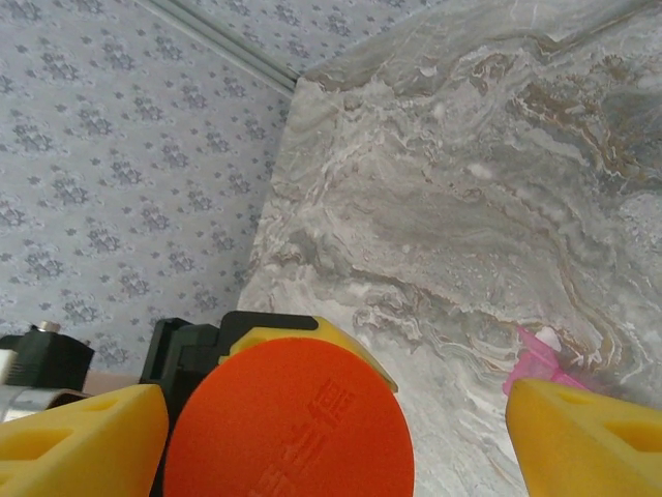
The camera is separated from the surface at (471,298) by thirty-eight centimetres.
Looking through the camera, the surface at (277,156) is about seventy-six centimetres away.
Comparing the surface at (181,292) with the surface at (505,312), the nearer to the camera is the surface at (505,312).
The z-distance from the camera to the surface at (222,466) is eight centimetres.
The distance from the surface at (222,466) to the surface at (181,292) is seventy centimetres.
